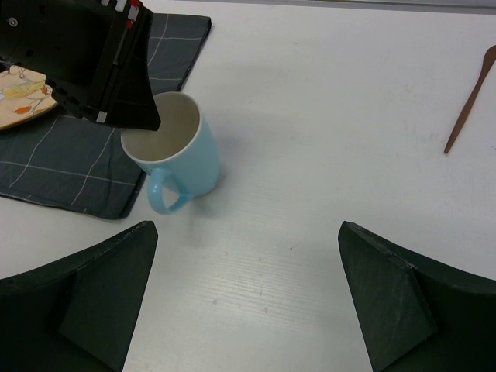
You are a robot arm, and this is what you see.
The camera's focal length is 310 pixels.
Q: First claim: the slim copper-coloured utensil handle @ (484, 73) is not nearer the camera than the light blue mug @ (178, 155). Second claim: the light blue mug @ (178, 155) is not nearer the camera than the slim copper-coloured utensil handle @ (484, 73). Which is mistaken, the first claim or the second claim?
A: The second claim.
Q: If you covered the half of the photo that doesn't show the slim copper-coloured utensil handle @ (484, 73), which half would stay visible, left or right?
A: Right.
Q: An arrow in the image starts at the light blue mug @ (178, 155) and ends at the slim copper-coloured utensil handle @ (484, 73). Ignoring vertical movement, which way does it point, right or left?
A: Right.
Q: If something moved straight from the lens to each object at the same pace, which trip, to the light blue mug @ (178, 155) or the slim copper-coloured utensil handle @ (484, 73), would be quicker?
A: The light blue mug.
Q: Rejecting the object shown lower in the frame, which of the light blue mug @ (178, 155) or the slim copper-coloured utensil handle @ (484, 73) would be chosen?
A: The slim copper-coloured utensil handle.
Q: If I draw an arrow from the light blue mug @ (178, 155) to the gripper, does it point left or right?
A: Right.
